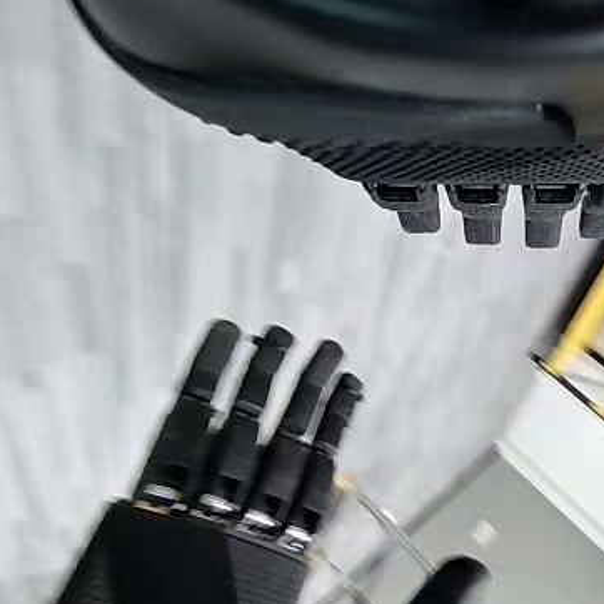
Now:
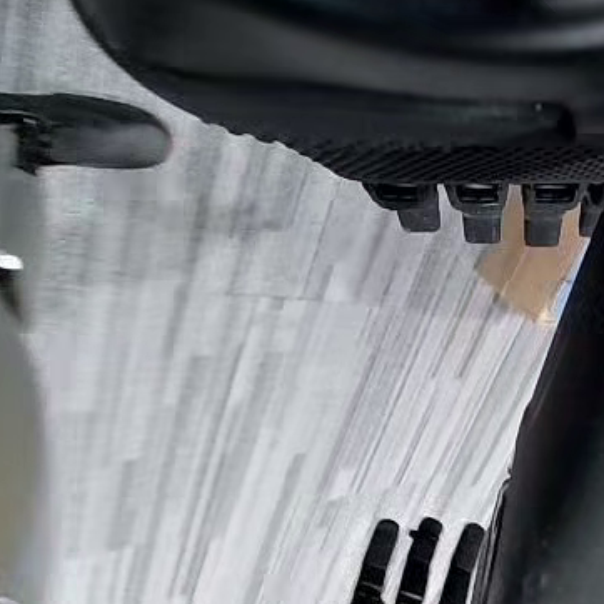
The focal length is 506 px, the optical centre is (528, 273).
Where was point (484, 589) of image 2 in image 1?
on the gripper
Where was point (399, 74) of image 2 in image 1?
on the gripper
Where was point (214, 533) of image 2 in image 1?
[176, 324]
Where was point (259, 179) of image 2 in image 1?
out of view
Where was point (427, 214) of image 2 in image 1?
on the gripper
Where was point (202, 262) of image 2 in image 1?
hidden
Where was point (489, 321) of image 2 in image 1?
hidden
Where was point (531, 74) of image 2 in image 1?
on the gripper
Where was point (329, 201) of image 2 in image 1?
out of view
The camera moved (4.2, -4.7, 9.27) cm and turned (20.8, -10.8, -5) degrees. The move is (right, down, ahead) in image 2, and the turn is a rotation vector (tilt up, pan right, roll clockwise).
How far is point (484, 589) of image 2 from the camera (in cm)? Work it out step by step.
Match in image 1: it moves with the camera, so can't triangulate
Depth ≈ 8.7 cm
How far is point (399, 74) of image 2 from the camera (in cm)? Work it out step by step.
Match in image 1: it moves with the camera, so can't triangulate
Depth ≈ 5.4 cm
